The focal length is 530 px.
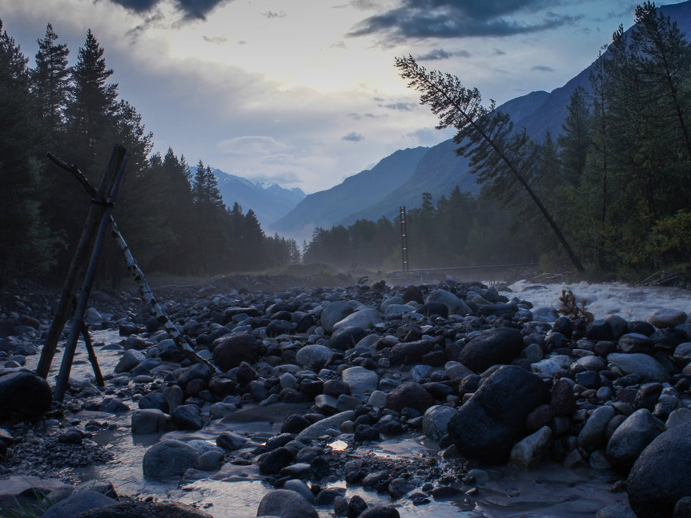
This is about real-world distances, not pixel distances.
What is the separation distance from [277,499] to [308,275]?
5849 cm

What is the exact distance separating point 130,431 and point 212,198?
63.4 meters

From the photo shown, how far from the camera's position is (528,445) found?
4.92 meters

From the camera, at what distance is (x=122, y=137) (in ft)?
131

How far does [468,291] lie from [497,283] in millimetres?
23690

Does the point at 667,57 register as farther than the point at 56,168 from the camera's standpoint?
No

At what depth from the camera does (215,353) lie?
989 centimetres

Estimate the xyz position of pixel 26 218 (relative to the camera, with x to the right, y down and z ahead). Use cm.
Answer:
(-1554, -198, 2693)

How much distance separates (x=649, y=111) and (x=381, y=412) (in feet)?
92.2

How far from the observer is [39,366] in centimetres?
823

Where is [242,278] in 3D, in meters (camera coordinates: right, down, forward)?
(-9.46, 1.81, 49.61)

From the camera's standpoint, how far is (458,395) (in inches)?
265

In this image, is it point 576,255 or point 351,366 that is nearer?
point 351,366

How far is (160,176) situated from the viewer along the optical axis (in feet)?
167

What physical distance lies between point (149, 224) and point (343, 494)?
37.8 metres

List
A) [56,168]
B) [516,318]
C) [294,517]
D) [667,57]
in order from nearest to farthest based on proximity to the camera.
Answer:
[294,517]
[516,318]
[667,57]
[56,168]

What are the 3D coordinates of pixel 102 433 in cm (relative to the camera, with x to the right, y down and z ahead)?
(-307, 223, 692)

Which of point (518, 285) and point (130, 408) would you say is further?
point (518, 285)

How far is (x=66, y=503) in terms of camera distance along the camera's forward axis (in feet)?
12.3

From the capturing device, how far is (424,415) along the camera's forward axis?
6.04m

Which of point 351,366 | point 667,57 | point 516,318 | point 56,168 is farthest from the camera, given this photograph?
point 56,168

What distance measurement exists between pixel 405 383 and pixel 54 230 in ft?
125

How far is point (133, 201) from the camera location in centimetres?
3729
